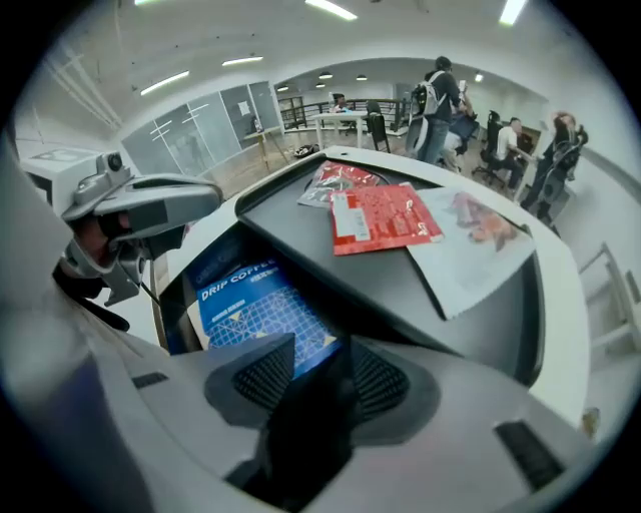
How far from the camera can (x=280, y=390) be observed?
7.7cm

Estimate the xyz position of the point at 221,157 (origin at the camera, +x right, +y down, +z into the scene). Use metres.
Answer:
(-2.820, -2.851, 3.309)

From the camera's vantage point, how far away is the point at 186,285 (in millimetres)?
122

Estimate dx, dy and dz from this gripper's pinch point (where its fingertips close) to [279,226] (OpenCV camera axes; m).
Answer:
(-0.025, -0.078, 0.004)

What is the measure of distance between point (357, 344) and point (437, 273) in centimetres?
6.0

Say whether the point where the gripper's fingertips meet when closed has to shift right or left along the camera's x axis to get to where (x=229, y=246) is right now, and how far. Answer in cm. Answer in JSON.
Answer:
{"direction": "left", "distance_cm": 8.8}

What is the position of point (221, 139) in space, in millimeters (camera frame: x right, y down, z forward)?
(-2769, -3297, 3057)

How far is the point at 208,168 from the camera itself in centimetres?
324.1

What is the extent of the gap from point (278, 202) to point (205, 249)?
8.4cm

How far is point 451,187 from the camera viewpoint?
0.102m

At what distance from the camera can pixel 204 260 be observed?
0.127 m

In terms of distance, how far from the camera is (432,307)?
2.44 inches

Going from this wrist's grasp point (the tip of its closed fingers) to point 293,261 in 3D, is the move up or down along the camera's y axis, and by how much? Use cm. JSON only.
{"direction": "up", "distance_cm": 5.2}

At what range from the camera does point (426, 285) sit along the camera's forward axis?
2.71 inches

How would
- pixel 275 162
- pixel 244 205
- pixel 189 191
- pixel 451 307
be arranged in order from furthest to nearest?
pixel 275 162
pixel 244 205
pixel 189 191
pixel 451 307

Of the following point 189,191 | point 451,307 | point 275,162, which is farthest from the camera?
point 275,162

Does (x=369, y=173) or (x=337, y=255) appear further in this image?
(x=369, y=173)

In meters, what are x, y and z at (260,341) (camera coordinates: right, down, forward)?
(-0.036, 0.047, 0.078)

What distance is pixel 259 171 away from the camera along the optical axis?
249.2cm

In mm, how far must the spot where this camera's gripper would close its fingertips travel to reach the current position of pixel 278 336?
27

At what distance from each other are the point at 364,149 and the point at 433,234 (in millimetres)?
468

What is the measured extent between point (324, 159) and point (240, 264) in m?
0.164

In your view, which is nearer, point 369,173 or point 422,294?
point 422,294

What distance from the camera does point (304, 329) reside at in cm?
10.3

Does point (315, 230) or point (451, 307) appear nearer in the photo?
point (451, 307)

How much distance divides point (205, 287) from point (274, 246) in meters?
0.103
